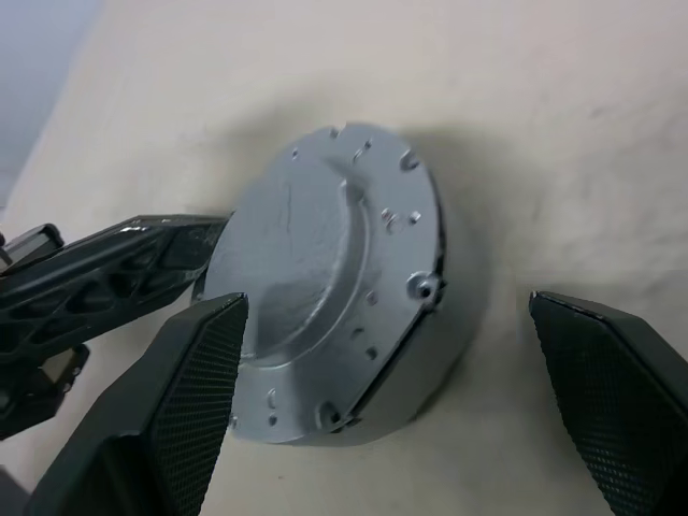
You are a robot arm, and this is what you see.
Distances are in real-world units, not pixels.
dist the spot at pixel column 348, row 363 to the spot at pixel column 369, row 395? 8mm or so.
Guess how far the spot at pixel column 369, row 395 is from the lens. 91mm, roughly.
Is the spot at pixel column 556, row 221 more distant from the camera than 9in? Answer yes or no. No.
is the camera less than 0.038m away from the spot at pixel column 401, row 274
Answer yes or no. No.
